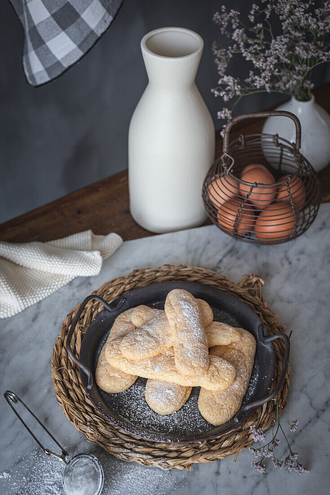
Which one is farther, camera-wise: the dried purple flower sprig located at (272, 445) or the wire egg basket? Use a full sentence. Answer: Looking at the dried purple flower sprig located at (272, 445) and the wire egg basket, the one further back is the wire egg basket.
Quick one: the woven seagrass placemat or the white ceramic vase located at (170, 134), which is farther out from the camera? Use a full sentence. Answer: Out of the white ceramic vase located at (170, 134) and the woven seagrass placemat, the one further from the camera is the white ceramic vase.
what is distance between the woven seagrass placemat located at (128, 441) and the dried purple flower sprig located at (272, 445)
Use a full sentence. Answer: The woven seagrass placemat located at (128, 441) and the dried purple flower sprig located at (272, 445) sit about 0.18 metres from each other.
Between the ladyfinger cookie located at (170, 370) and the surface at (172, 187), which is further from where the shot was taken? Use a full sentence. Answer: Comparing how far the surface at (172, 187) and the ladyfinger cookie located at (170, 370) are from the camera, the farther is the surface at (172, 187).
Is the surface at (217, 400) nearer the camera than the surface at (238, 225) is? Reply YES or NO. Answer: YES
